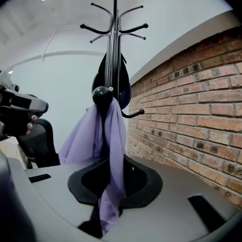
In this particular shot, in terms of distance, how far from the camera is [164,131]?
1.549 feet

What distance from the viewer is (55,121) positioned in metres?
0.81

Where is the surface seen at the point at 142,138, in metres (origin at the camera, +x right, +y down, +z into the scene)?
(0.219, 0.179, 0.705)

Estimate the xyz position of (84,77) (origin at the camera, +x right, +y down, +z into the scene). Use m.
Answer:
(-0.551, -0.678, 0.925)

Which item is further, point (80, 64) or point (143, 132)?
point (80, 64)

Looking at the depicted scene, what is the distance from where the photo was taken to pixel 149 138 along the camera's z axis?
61.7cm

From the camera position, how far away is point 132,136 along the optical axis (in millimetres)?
897

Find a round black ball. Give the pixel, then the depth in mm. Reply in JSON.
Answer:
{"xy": [102, 94], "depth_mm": 80}

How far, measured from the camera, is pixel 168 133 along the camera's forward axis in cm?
43.4

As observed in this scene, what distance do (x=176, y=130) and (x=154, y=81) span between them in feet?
1.42

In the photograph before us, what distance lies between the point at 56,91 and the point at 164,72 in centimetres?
136.0

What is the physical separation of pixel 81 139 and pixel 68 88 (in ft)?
3.86

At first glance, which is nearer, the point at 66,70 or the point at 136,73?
the point at 136,73

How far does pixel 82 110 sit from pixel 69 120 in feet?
0.79

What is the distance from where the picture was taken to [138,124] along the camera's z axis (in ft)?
2.60

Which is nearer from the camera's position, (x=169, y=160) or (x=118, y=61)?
(x=118, y=61)

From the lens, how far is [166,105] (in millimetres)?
463

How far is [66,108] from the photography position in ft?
2.87

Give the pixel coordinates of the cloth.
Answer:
(109,137)
